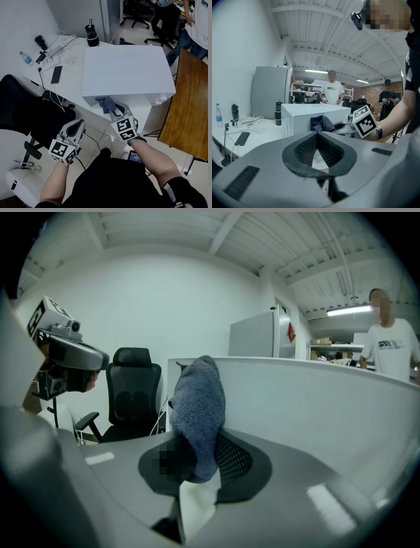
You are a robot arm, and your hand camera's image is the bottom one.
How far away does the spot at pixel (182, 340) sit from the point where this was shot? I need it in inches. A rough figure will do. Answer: Approximately 38 in.
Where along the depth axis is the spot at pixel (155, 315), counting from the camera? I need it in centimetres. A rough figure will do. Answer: I'd estimate 84 cm.
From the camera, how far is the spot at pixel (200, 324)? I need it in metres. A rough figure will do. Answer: 1.02 m.
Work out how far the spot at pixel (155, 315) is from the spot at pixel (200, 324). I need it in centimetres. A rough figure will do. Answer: Straight line: 48 cm.
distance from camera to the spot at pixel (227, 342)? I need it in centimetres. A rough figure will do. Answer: Depth: 116 cm.
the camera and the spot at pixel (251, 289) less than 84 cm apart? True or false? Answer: False
